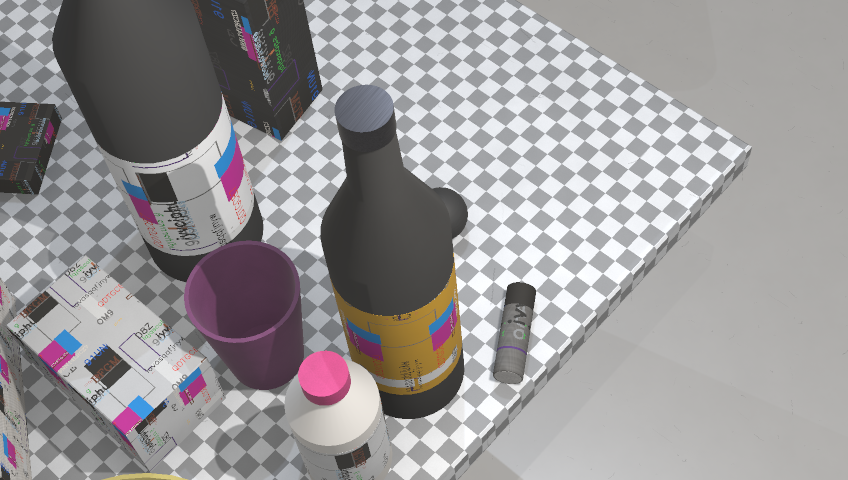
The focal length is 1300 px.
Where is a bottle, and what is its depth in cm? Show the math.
Location: (392, 264)
Edges: (327, 267), (451, 235)
Size in pixels = sqrt((451 - 327)^2 + (267 - 235)^2) = 128 px
True size: about 7.3 cm
Distance = focal length * true size / size in pixels = 1300 * 7.3 / 128 = 74.1 cm
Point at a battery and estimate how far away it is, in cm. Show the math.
Location: (514, 333)
Edges: (506, 383), (522, 282)
Size in pixels = sqrt((522 - 506)^2 + (383 - 282)^2) = 102 px
True size: about 7.3 cm
Distance = focal length * true size / size in pixels = 1300 * 7.3 / 102 = 93.0 cm
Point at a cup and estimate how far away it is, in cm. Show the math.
Location: (248, 307)
Edges: (190, 319), (301, 312)
Size in pixels = sqrt((301 - 190)^2 + (319 - 312)^2) = 111 px
True size: about 7.1 cm
Distance = focal length * true size / size in pixels = 1300 * 7.1 / 111 = 83.2 cm
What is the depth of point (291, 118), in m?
1.021
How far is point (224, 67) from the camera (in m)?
0.977
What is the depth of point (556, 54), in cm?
105.0
